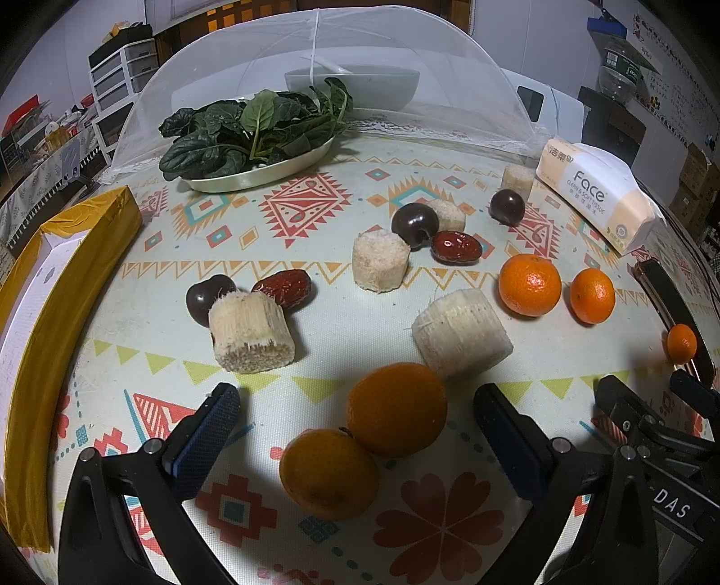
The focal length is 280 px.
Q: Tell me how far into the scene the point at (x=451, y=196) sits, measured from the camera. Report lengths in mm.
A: approximately 209 mm
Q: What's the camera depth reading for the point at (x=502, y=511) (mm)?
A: approximately 80 mm
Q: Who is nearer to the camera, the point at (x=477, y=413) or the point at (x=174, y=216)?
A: the point at (x=477, y=413)
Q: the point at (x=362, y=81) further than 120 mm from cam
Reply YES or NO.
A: YES
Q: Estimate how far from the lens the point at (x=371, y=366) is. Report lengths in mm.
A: approximately 123 mm
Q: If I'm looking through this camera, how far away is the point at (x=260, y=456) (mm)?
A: approximately 98 mm
